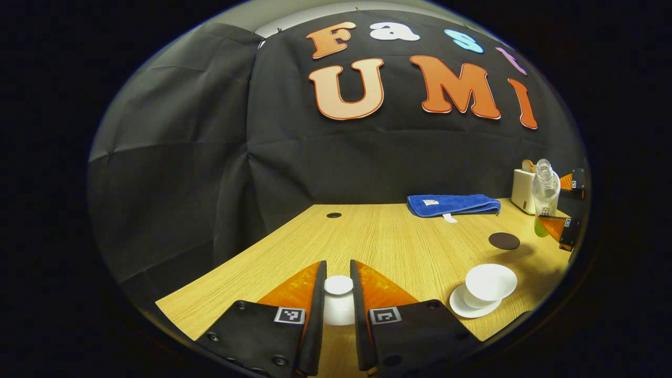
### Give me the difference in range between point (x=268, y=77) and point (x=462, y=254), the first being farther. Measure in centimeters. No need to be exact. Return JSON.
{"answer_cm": 32}

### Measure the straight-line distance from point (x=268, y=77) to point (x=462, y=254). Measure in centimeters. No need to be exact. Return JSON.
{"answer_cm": 105}

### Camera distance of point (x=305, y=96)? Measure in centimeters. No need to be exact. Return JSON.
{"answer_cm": 62}

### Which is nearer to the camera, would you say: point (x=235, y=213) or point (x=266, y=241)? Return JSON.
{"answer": "point (x=266, y=241)"}

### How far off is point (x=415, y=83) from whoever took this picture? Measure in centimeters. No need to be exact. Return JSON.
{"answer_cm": 48}

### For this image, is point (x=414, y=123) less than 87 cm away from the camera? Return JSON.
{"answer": true}

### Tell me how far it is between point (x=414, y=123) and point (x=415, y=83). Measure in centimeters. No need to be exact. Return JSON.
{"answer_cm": 20}

